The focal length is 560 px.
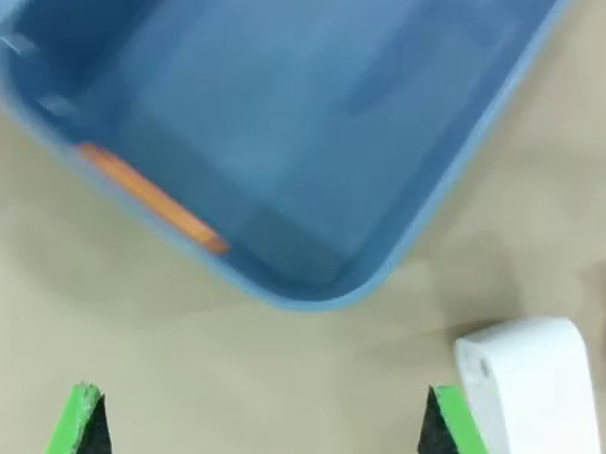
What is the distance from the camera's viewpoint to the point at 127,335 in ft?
0.982

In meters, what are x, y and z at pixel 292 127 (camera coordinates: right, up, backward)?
(-0.005, 0.054, -0.302)

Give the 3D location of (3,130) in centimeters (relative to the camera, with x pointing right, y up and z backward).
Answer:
(-18.5, 6.3, -31.3)

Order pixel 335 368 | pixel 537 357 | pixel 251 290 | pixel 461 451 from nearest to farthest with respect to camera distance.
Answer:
1. pixel 461 451
2. pixel 251 290
3. pixel 537 357
4. pixel 335 368

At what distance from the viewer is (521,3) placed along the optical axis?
31.2 centimetres

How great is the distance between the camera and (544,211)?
30.7cm

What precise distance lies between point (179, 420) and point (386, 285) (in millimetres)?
137

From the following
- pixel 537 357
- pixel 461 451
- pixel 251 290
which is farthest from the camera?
pixel 537 357

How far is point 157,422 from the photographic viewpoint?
294mm

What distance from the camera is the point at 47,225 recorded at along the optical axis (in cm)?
30.6

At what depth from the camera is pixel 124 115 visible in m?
0.302

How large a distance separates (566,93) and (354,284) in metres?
0.203

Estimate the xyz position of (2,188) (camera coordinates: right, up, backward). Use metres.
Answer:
(-0.183, 0.026, -0.309)

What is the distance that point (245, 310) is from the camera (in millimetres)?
300

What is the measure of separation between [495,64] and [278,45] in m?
0.125

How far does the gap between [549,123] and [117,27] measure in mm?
258

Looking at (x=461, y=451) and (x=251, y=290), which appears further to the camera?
(x=251, y=290)

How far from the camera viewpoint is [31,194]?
0.308 meters

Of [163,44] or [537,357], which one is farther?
[163,44]

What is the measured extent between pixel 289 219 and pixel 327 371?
84 mm

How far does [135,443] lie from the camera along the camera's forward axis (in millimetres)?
293

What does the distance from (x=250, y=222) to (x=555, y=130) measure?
19.0cm

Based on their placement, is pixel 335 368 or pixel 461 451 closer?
pixel 461 451
